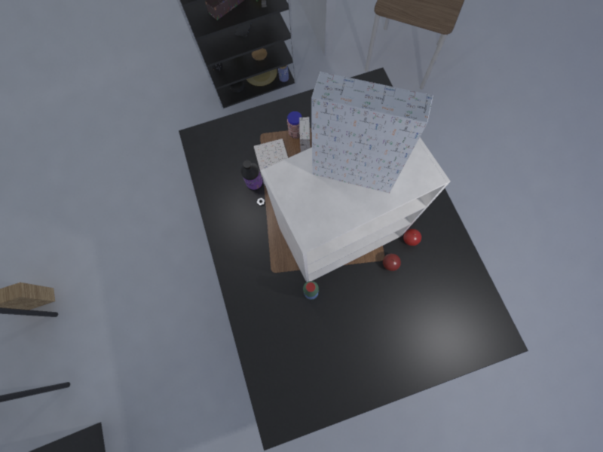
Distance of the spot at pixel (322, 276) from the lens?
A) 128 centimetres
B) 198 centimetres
A)
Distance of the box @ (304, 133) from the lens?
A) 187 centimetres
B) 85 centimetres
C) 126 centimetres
C)
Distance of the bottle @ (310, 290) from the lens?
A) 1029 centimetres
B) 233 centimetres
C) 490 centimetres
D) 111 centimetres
D)
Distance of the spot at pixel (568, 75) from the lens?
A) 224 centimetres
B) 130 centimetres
A)
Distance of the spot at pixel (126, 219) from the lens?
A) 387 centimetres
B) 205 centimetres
B)
